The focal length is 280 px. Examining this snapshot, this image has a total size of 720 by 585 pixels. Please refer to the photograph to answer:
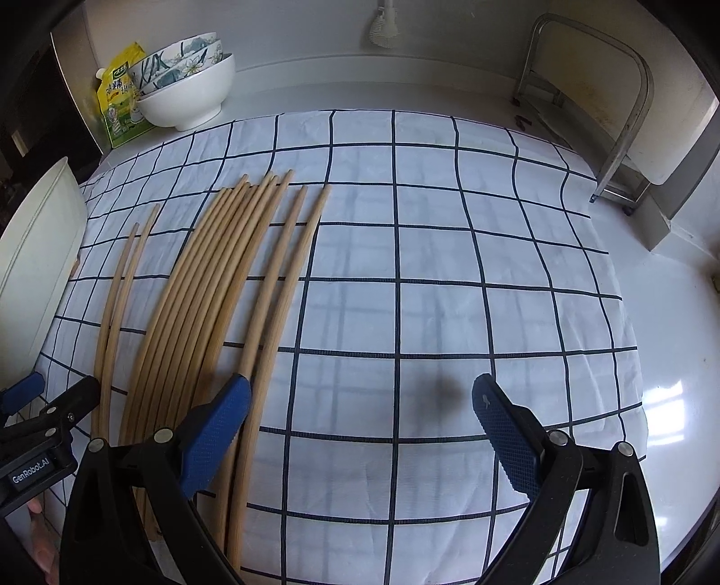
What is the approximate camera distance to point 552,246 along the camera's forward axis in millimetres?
151

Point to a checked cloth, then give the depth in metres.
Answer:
(450, 252), 0.148 metres

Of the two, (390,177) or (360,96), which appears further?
(360,96)

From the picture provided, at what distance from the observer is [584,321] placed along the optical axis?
126 mm

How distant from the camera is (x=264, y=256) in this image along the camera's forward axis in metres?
0.149

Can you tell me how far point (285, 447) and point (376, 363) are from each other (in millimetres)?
56

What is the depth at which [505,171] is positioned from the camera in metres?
0.171

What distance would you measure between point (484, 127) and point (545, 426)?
0.205 meters

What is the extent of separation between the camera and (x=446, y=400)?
0.375 ft

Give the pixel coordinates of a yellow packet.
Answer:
(119,104)

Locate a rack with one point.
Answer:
[626, 135]

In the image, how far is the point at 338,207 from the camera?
0.538 ft

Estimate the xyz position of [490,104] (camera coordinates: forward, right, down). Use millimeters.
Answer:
(260, 169, -265)

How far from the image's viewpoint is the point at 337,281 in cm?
14.1

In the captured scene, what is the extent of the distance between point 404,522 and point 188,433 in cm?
9.2

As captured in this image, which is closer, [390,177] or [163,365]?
[163,365]

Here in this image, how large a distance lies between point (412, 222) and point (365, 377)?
0.309 feet

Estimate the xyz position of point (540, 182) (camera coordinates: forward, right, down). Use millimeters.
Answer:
(167, 140, -97)

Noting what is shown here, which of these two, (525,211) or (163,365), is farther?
(525,211)

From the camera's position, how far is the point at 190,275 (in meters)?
0.140
